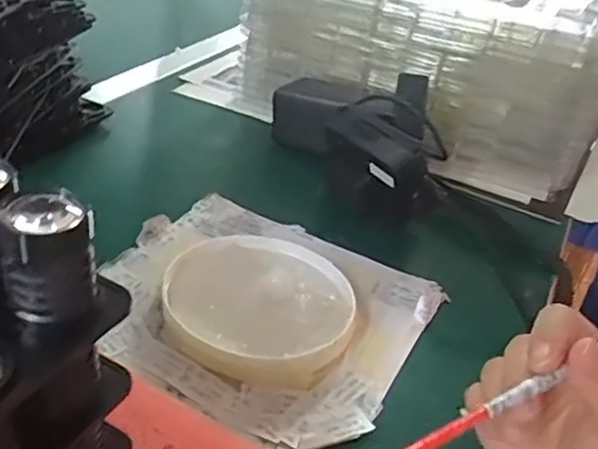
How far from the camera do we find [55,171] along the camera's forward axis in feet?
1.994

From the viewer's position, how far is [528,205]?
1.947ft

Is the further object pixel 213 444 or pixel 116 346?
pixel 116 346

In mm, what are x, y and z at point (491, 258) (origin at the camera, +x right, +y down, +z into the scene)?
(146, 27, 499)

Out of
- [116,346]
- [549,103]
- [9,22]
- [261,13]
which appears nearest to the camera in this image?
[116,346]

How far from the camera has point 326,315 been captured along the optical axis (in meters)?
0.391

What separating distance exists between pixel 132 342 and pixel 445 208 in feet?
0.918

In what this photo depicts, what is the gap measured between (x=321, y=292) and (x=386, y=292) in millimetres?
57

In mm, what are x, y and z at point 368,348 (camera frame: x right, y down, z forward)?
(43, 78, 395)

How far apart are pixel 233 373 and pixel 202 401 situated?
0.98 inches

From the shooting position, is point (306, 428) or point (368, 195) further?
point (368, 195)

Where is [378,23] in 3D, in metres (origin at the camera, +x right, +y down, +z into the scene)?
(0.070, -0.181, 0.593)

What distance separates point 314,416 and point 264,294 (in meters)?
0.092

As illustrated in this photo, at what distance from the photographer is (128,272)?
0.414m

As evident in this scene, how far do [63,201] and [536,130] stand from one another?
1.650 feet

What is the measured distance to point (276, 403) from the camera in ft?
1.124

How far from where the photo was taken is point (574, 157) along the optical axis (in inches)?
22.78

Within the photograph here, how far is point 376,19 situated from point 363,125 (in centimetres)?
14.0

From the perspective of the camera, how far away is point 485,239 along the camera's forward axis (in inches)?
20.26

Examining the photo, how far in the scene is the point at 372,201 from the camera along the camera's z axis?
1.618ft

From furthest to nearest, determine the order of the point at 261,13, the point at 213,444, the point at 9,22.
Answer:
the point at 261,13
the point at 9,22
the point at 213,444

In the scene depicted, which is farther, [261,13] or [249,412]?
[261,13]

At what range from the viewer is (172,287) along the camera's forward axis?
0.384 metres
